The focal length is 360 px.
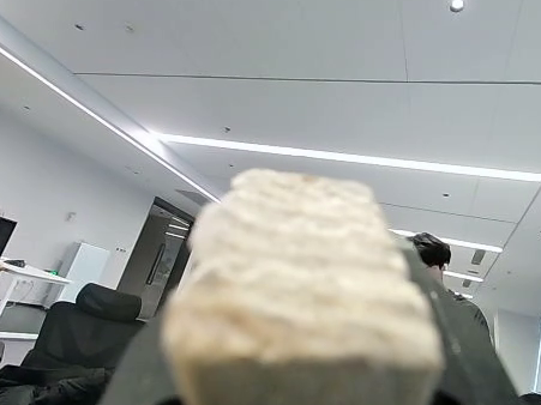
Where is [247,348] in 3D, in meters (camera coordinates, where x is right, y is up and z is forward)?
(-0.003, -0.022, 0.055)

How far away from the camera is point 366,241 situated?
0.234 ft

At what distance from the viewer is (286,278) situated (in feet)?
0.206

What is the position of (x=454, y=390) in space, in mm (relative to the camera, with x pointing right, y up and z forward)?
(27, -28, 51)

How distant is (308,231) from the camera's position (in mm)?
72

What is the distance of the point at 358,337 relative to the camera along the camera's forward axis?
5.5 cm

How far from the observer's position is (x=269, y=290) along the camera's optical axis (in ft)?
0.199

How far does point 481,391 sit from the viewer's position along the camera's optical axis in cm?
5.1

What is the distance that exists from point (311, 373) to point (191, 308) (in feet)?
0.071

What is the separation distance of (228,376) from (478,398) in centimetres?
3.7

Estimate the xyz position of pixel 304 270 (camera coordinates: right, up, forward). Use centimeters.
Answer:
(0.6, -1.2, 6.5)

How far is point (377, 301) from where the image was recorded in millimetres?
60

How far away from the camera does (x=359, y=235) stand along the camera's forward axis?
7.3cm

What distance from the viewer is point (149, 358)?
61 millimetres

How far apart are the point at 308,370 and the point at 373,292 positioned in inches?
0.68
